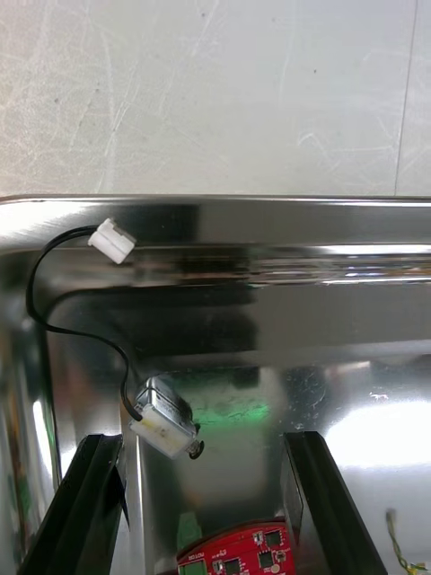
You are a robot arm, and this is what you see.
The picture puts the white connector at (114, 240) at a depth of 7.5cm.
The distance between the lens and point (16, 227) is 7.7cm.
The direct distance between point (16, 227) and the white connector at (114, 240) works out to 2.2cm.
